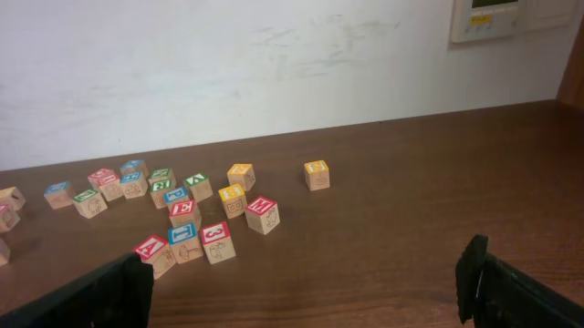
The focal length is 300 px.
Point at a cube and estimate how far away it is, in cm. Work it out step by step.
Pixel: (183, 238)
Edge pixels: (179, 227), (190, 260)
Size in pixels = sqrt((190 - 179)**2 + (260 - 227)**2) = 35 px
True size ~ 4.0 cm
Depth = focal length * true size / size in pixels = 300 * 4.0 / 35 = 34.3 cm
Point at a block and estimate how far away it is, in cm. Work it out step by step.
Pixel: (215, 238)
Edge pixels: (212, 226), (222, 260)
Size in pixels = sqrt((222 - 212)**2 + (260 - 226)**2) = 35 px
True size ~ 4.0 cm
Depth = focal length * true size / size in pixels = 300 * 4.0 / 35 = 34.3 cm
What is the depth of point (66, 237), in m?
0.409
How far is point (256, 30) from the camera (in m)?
0.531
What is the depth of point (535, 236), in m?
0.312
